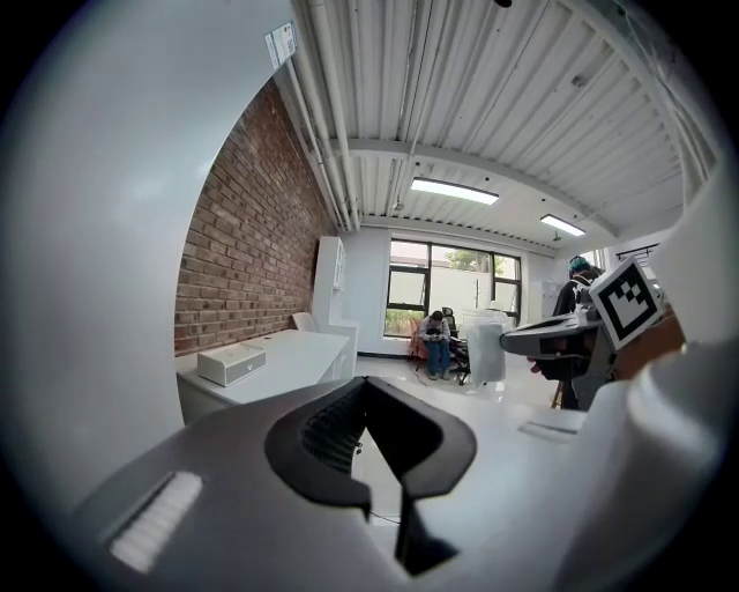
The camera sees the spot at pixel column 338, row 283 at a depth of 259 centimetres.
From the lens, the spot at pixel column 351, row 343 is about 219 centimetres away.
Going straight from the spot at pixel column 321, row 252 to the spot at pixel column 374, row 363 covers 215 centimetres.
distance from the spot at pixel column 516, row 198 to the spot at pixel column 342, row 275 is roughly 331 centimetres
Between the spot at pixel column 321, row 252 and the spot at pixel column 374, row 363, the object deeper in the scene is the spot at pixel column 374, row 363.
